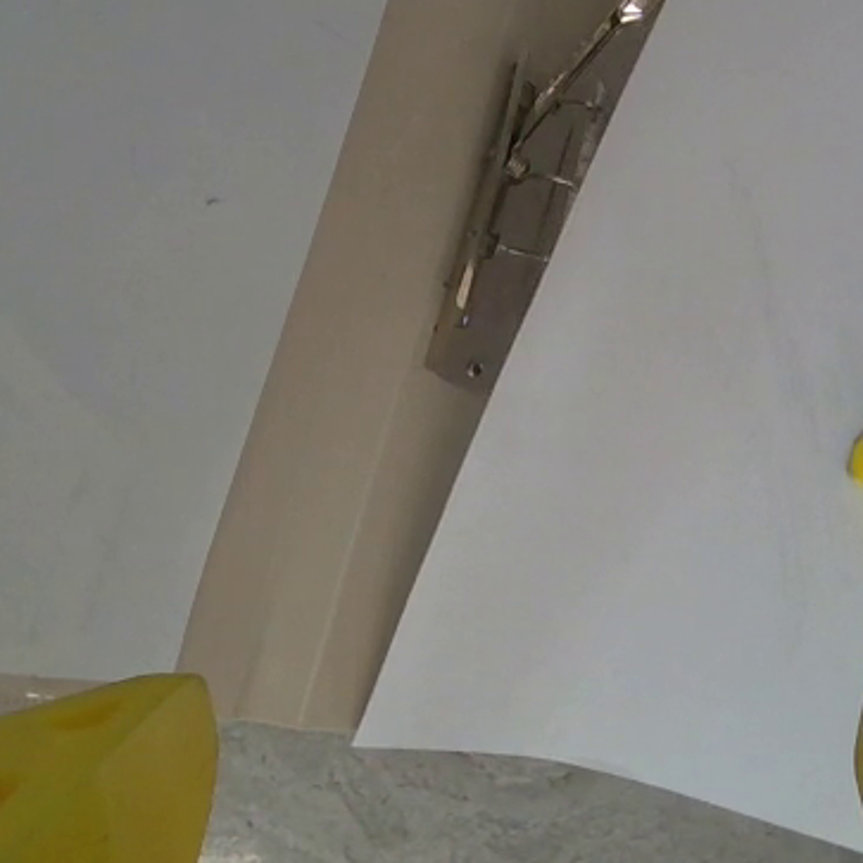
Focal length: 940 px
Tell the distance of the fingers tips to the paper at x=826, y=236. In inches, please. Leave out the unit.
10.2
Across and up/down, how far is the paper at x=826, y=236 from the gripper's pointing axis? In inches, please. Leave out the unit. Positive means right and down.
3.9, 0.9
